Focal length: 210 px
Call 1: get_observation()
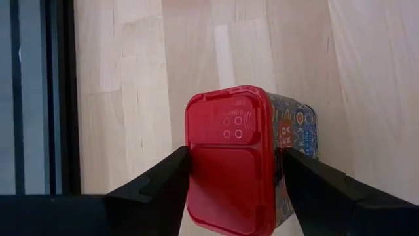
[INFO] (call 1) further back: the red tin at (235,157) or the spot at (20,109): the spot at (20,109)
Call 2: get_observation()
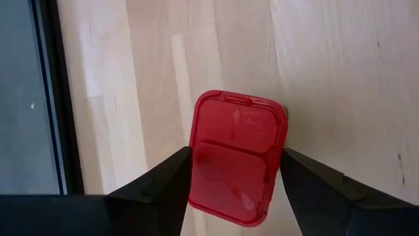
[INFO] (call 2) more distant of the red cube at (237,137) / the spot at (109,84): the spot at (109,84)
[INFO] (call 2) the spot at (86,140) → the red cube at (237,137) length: 226 millimetres
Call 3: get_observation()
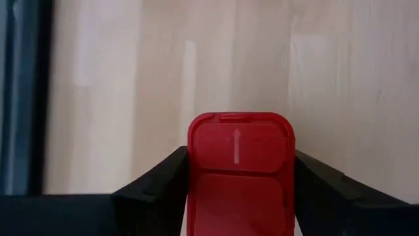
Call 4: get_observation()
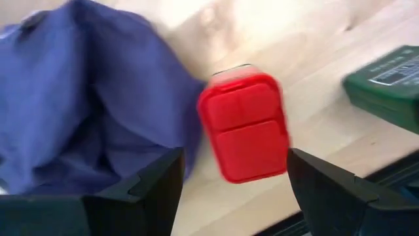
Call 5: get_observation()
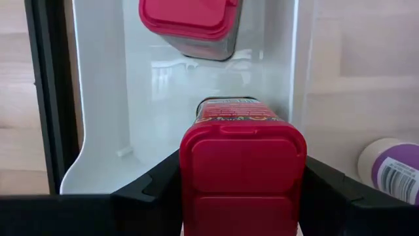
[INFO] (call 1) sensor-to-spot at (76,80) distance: 209 millimetres
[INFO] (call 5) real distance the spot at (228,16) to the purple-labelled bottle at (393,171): 158 millimetres
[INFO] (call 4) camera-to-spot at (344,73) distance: 194 millimetres
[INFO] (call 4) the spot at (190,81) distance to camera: 169 millimetres
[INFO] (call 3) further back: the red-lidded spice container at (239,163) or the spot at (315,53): the spot at (315,53)
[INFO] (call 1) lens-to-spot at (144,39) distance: 196 millimetres
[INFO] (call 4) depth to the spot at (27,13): 195 millimetres
